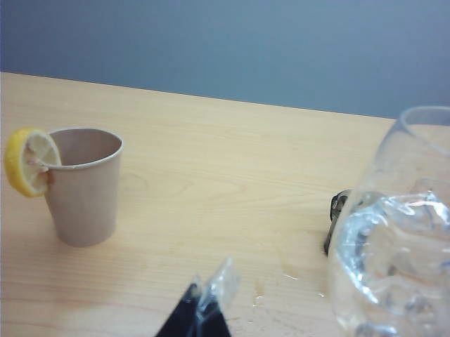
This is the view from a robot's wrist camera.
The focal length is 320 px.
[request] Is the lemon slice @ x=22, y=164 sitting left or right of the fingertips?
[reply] left
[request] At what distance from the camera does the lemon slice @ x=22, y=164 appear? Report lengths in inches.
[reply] 8.9
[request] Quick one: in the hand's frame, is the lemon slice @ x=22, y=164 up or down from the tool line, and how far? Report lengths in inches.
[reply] 1.1 down
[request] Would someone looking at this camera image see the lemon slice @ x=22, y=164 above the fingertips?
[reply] yes
